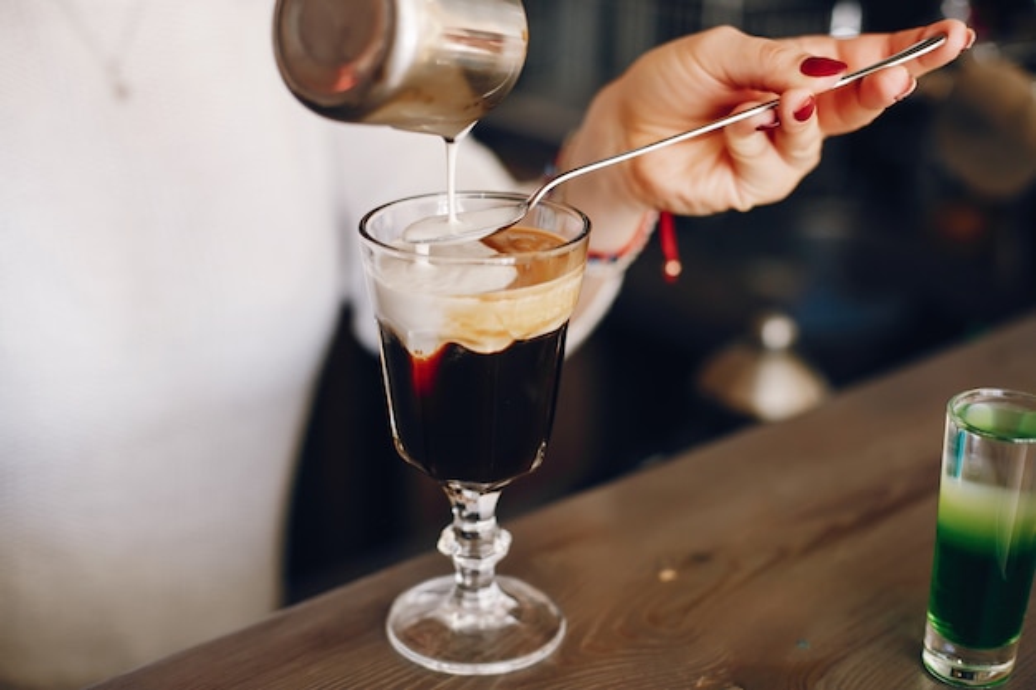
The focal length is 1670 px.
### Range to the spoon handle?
54.9 cm

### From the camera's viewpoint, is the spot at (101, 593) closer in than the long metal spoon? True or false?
false

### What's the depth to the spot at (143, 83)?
69.6 cm

